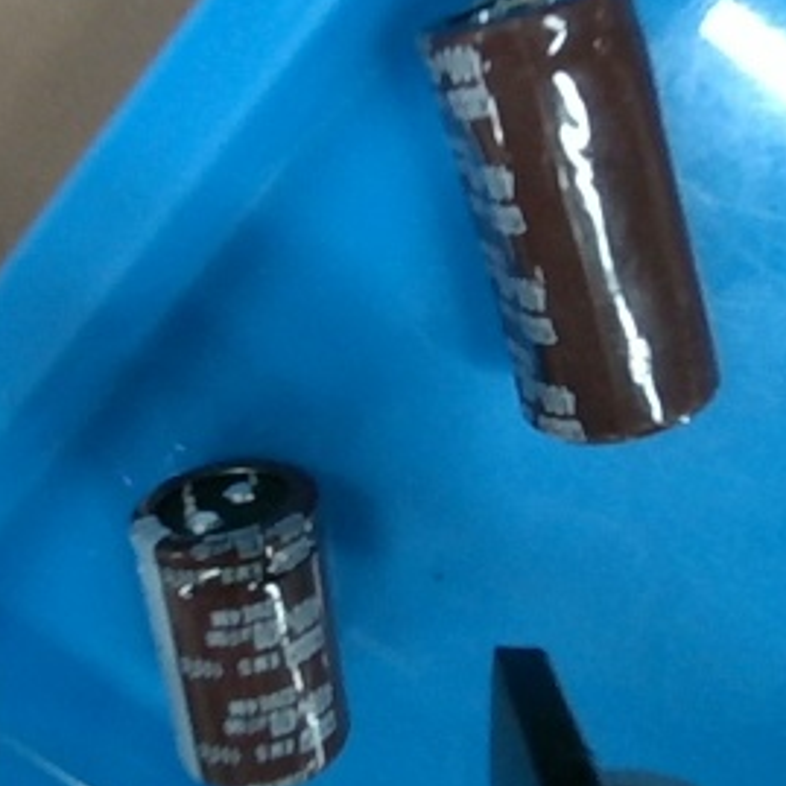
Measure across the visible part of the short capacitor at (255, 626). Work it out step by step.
Physical span ≈ 2.7 cm
Endpoints: (155, 641), (331, 616)
Apparent span = √((331 - 155)² + (641 - 616)²) = 178 px
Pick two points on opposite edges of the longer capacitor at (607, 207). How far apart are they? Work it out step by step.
Physical span ≈ 2.6 cm
Endpoints: (482, 236), (676, 192)
Apparent span = √((676 - 482)² + (236 - 192)²) = 199 px
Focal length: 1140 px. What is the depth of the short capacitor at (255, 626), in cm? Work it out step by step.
Distance from the camera = focal length × physical span / apparent span = 1140 × 2.7 / 178 = 17.3 cm
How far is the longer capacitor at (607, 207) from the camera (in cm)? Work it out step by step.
Distance from the camera = focal length × physical span / apparent span = 1140 × 2.6 / 199 = 14.9 cm
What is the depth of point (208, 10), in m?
0.137
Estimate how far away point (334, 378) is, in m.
0.187
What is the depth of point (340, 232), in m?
0.178
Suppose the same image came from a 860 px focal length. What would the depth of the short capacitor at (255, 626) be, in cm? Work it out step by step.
Distance from the camera = focal length × physical span / apparent span = 860 × 2.7 / 178 = 13.0 cm
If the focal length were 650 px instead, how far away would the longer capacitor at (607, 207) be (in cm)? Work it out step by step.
Distance from the camera = focal length × physical span / apparent span = 650 × 2.6 / 199 = 8.5 cm
